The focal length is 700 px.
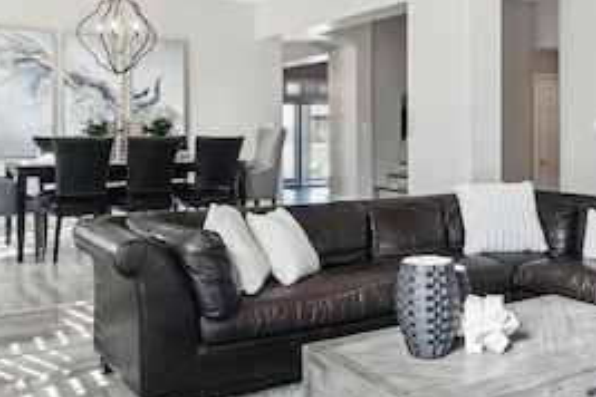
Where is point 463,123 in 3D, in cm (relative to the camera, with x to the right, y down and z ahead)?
(134, -61, 549)

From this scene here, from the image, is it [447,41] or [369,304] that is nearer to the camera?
[369,304]

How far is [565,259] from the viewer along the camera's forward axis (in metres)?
4.02

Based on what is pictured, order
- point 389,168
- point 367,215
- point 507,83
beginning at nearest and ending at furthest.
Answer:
point 367,215, point 507,83, point 389,168

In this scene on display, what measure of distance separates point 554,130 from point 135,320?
7.11 m

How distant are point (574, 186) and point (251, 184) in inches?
131

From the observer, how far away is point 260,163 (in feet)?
23.4

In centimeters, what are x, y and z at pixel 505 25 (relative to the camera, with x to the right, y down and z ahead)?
(262, -218, 840)

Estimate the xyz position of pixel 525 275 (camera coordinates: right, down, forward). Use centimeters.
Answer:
(131, 44, 393)

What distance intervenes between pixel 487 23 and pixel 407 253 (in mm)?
2325

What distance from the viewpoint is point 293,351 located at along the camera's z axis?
10.9 ft

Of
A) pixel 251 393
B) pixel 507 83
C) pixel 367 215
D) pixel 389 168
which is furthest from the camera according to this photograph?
pixel 389 168

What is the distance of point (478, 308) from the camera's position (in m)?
2.45

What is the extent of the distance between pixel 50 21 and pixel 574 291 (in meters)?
6.33

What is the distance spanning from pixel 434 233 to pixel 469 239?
225 millimetres

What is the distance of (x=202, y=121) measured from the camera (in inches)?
342

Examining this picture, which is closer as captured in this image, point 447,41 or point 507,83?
point 447,41

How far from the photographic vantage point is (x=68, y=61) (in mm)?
7864

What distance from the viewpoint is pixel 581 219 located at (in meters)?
4.30

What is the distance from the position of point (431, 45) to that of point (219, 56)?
3.59 m

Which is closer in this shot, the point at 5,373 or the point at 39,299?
the point at 5,373

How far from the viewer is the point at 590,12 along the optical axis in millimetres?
6629

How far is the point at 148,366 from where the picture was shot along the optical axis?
3.05 meters
